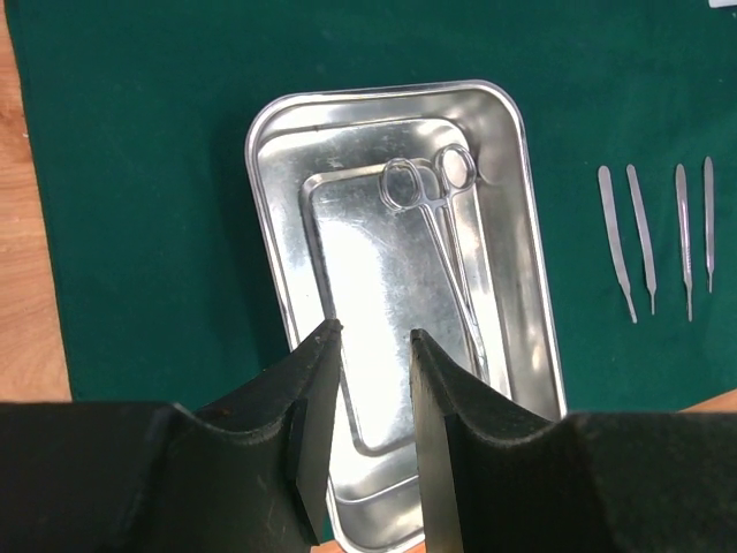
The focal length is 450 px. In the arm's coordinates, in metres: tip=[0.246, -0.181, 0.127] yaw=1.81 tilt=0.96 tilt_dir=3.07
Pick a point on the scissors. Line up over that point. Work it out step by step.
Scissors: pixel (418, 201)
Where the gripper would land: (295, 316)
Gap right in the picture ~ 0.075 m
Gap up in the picture ~ 0.072 m
Picture right, in the arm's axes = (cos(yaw), sin(yaw)) = (cos(1.81), sin(1.81)) = (-0.237, 0.972)
Picture up, in the arm's axes = (-sin(yaw), cos(yaw)) = (-0.972, -0.237)
Move = gap right * picture right + gap up * picture up = 0.075 * (-0.237, 0.972) + 0.072 * (-0.972, -0.237) = (-0.088, 0.056) m
Goal = tip + move = (0.246, -0.181) + (-0.088, 0.056) = (0.158, -0.125) m
Length of the move = sqrt((-0.088)**2 + 0.056**2) = 0.104 m
Lined up already (within 0.02 m)? 0.104 >= 0.02, so no
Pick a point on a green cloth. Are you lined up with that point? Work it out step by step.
Green cloth: pixel (144, 92)
Where the gripper would land: (295, 316)
Gap right in the picture ~ -0.080 m
Gap up in the picture ~ 0.111 m
Picture right, in the arm's axes = (cos(yaw), sin(yaw)) = (cos(1.81), sin(1.81)) = (-0.237, 0.972)
Picture up, in the arm's axes = (-sin(yaw), cos(yaw)) = (-0.972, -0.237)
Move = gap right * picture right + gap up * picture up = -0.080 * (-0.237, 0.972) + 0.111 * (-0.972, -0.237) = (-0.089, -0.104) m
Goal = tip + move = (0.246, -0.181) + (-0.089, -0.104) = (0.157, -0.285) m
Length of the move = sqrt((-0.089)**2 + (-0.104)**2) = 0.137 m
Lined up (within 0.02 m)? 0.137 >= 0.02, so no
